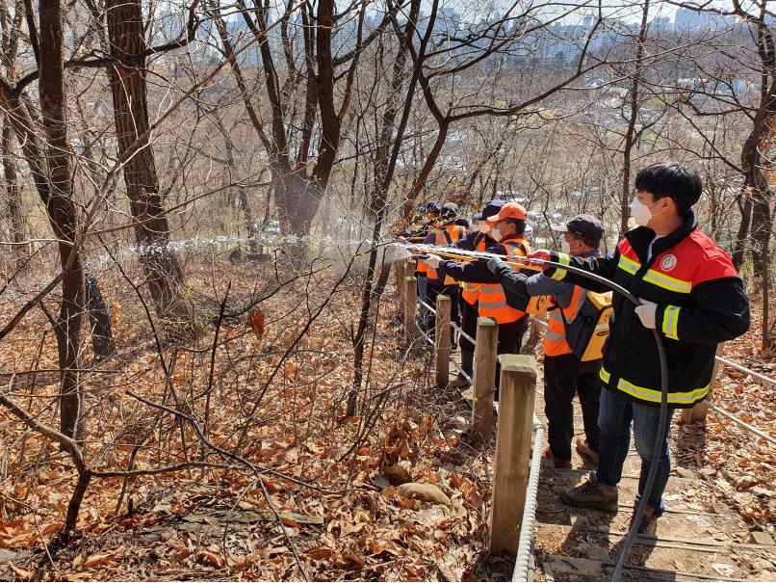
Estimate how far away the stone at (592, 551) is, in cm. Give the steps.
Edge pixels: (579, 548), (608, 554)
True span ≈ 18.0 cm
Apparent span = √((608 - 579)² + (554 - 548)²) = 30 px
Focal length ≈ 520 px
Distance from the camera = focal length × true span / apparent span = 520 × 18.0 / 30 = 312.0 cm
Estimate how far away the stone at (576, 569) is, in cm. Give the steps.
Edge pixels: (543, 567), (602, 570)
True span ≈ 32.2 cm
Apparent span = √((602 - 543)² + (570 - 567)²) = 59 px
Distance from the camera = focal length × true span / apparent span = 520 × 32.2 / 59 = 283.8 cm
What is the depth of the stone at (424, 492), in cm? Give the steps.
Edge pixels: (397, 488), (449, 498)
True span ≈ 37.2 cm
Apparent span = √((449 - 397)² + (498 - 488)²) = 53 px
Distance from the camera = focal length × true span / apparent span = 520 × 37.2 / 53 = 365.0 cm
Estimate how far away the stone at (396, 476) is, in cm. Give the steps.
Edge pixels: (383, 476), (408, 468)
True span ≈ 20.1 cm
Apparent span = √((408 - 383)² + (476 - 468)²) = 26 px
Distance from the camera = focal length × true span / apparent span = 520 × 20.1 / 26 = 402.0 cm
